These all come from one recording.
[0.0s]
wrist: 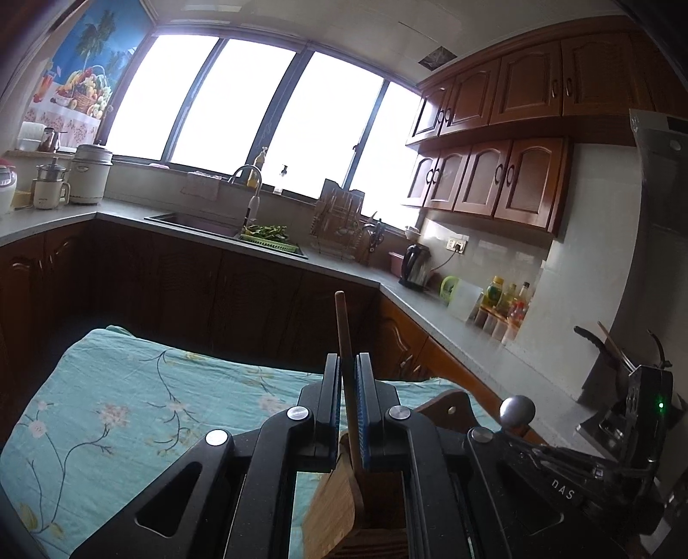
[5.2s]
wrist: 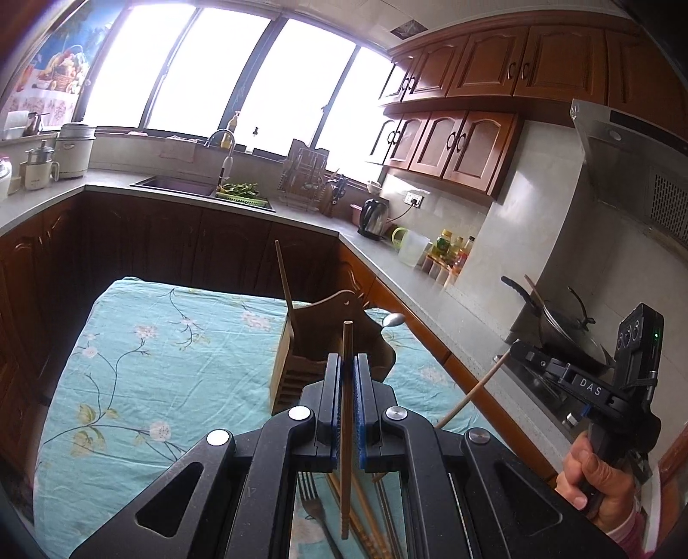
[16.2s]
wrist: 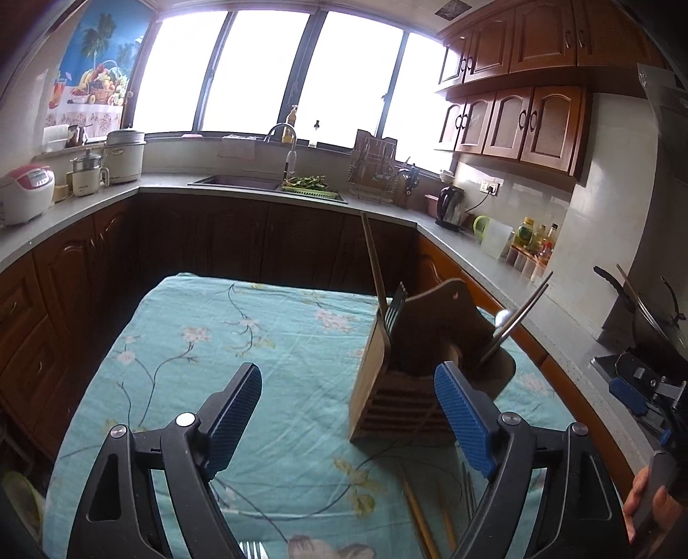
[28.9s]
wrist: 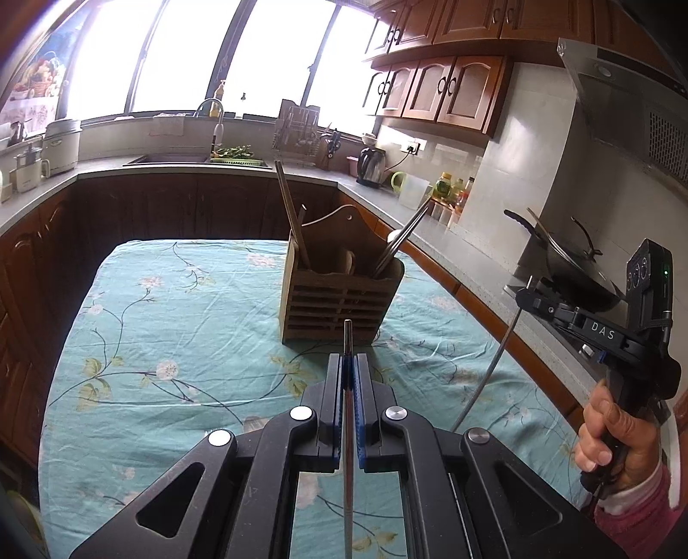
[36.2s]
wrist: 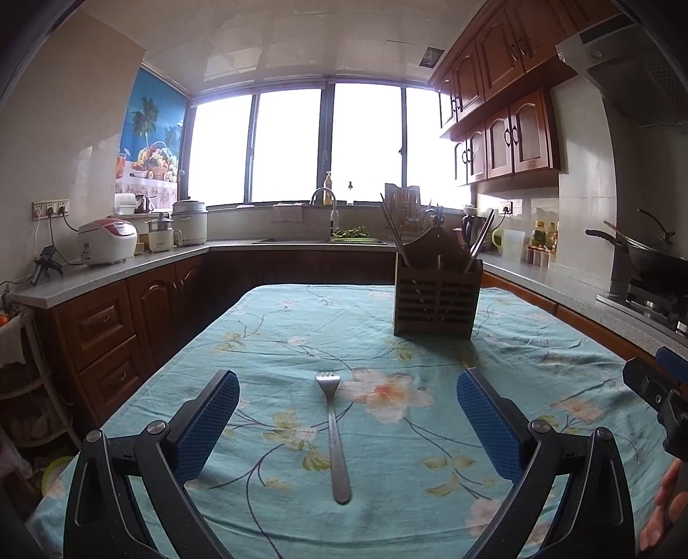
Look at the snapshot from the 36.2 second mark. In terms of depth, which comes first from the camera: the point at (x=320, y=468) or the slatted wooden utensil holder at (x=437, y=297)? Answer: point at (x=320, y=468)
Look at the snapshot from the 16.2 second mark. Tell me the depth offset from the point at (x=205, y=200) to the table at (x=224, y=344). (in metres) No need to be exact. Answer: -0.7
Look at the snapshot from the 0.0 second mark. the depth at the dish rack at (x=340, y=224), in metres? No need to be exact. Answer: 1.4
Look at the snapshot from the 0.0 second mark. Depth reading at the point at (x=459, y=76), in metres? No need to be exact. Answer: 1.2
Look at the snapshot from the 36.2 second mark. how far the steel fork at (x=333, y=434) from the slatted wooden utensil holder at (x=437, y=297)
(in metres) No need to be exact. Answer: 0.2
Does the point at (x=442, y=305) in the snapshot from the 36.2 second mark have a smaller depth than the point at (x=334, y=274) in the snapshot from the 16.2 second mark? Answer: Yes
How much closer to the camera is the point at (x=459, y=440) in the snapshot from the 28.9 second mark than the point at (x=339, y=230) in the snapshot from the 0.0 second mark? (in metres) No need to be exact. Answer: 1.4
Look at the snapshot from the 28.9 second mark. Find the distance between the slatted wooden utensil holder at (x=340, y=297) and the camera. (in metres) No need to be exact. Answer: 0.4
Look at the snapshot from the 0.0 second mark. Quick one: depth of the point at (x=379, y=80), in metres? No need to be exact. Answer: 1.4
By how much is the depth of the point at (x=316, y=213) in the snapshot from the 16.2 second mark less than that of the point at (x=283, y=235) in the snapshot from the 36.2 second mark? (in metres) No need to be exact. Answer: 0.8
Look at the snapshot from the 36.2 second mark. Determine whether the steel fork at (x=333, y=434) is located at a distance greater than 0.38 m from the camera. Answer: No
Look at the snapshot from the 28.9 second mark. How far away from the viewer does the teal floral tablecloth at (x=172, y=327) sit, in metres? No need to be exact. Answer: 0.3
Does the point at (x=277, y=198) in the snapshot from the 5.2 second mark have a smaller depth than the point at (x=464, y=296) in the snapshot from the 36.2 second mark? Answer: No
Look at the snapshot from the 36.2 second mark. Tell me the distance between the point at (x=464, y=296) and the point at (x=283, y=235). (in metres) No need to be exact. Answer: 1.8
